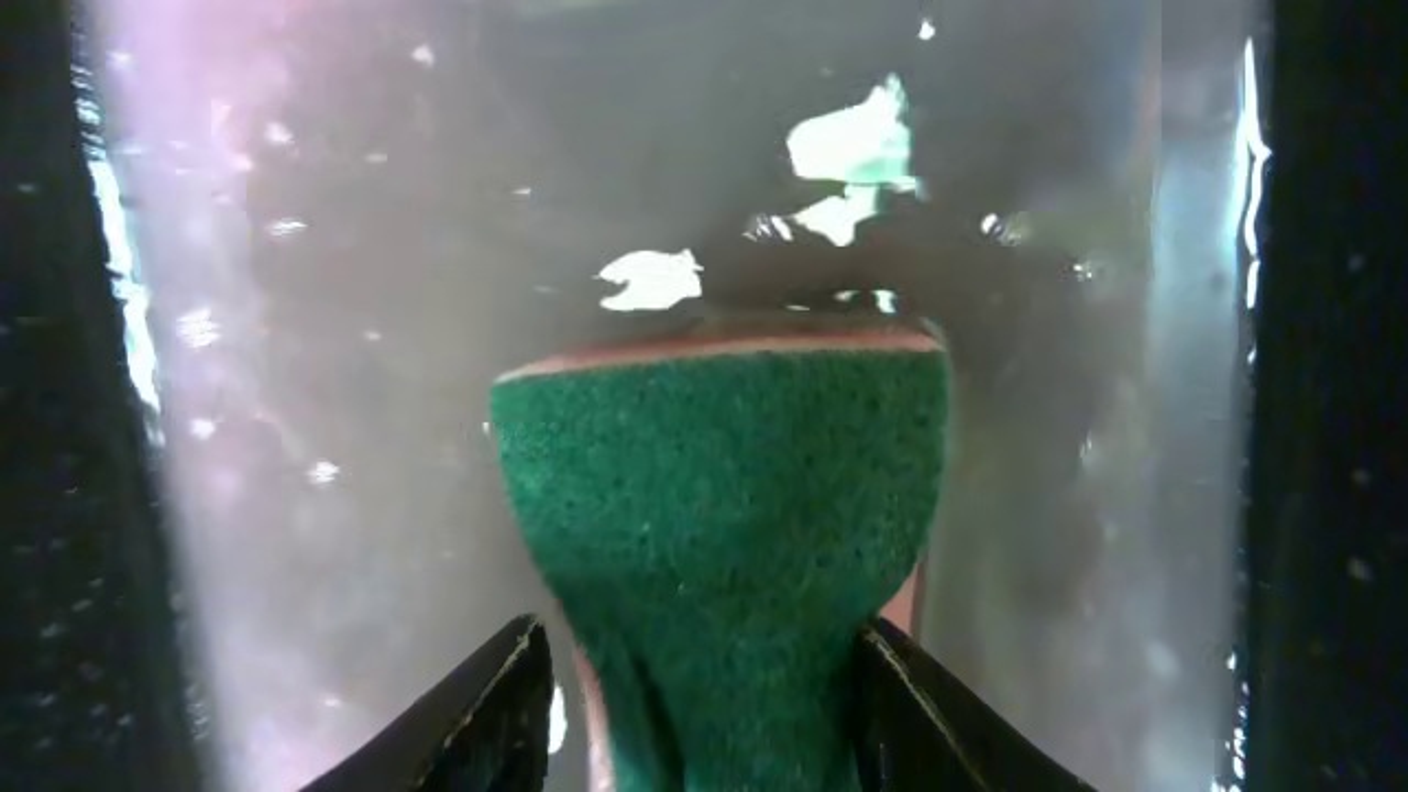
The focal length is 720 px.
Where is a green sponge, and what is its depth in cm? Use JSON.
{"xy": [727, 460], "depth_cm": 7.8}
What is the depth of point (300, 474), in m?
0.12
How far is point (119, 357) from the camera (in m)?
0.12
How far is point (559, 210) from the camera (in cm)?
10.8
